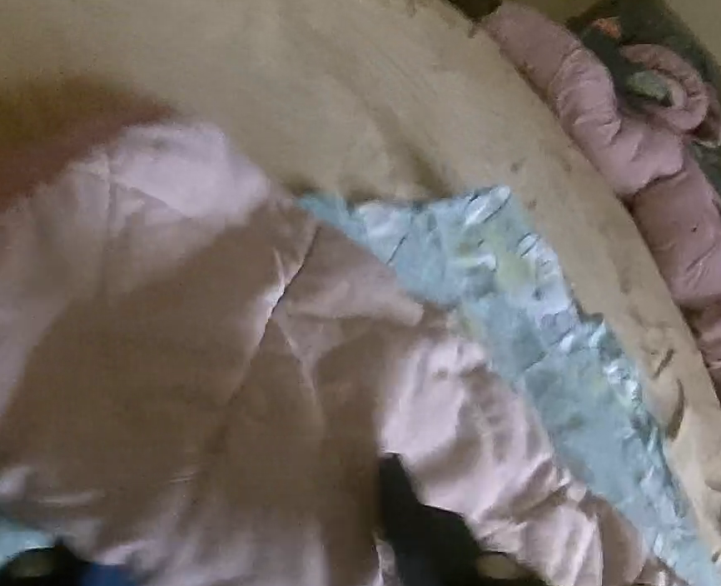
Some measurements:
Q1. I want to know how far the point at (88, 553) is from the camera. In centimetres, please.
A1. Roughly 7.8 cm.

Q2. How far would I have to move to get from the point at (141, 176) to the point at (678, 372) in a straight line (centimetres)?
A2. Roughly 85.3 cm in a straight line.

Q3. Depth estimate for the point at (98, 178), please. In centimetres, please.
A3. Depth: 12.1 cm.

